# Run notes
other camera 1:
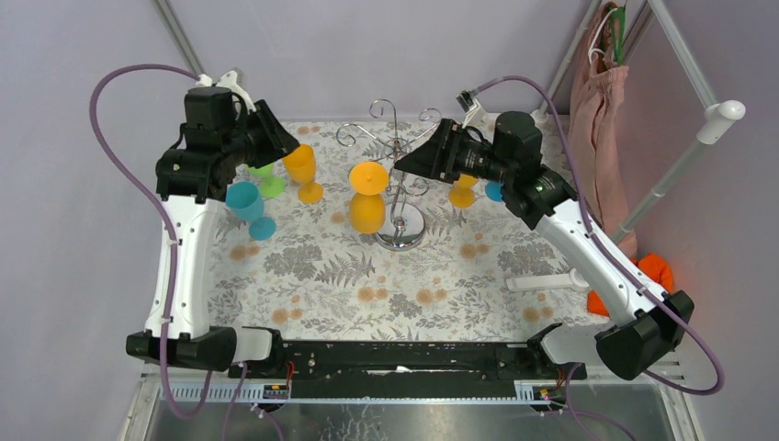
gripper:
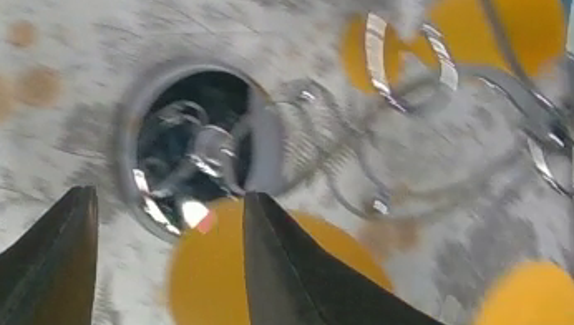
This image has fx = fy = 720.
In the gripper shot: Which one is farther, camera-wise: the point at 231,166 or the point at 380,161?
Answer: That's the point at 380,161.
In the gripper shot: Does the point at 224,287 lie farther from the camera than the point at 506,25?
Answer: No.
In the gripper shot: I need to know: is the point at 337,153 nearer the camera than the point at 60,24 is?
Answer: No.
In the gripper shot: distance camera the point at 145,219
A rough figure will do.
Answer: It's roughly 0.52m from the lens.
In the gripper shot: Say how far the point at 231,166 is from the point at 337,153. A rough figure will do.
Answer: Around 0.13m, point to point.
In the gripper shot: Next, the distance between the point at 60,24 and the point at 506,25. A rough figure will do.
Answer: 0.34m or so.
